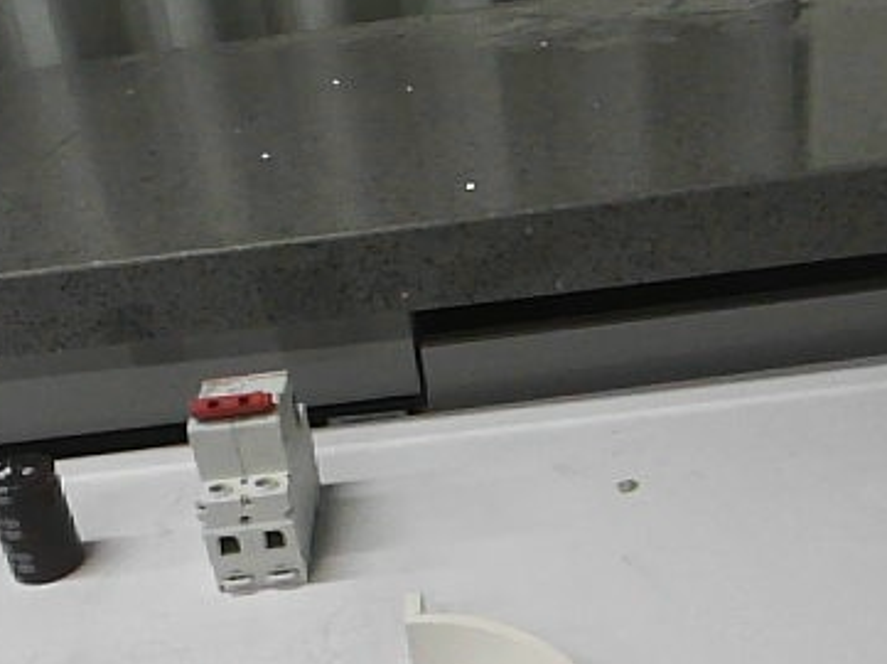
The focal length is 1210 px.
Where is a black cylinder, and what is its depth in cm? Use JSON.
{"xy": [23, 490], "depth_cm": 47.9}
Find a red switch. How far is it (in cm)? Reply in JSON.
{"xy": [242, 404], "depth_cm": 45.6}
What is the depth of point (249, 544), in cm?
46.1
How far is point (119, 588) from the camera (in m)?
0.485
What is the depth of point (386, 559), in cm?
47.9
